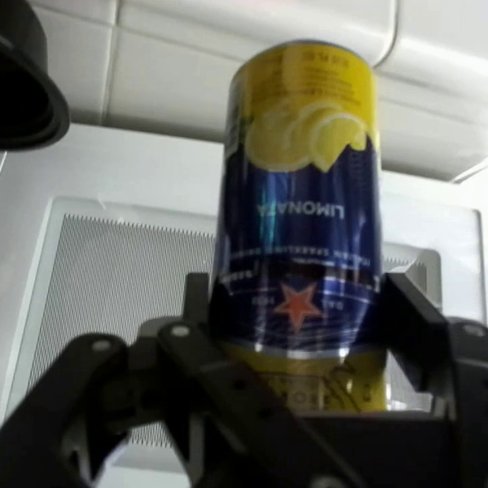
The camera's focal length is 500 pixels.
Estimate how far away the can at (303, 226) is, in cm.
15.5
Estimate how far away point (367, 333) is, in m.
0.14
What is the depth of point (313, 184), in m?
0.15
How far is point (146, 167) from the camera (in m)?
0.43
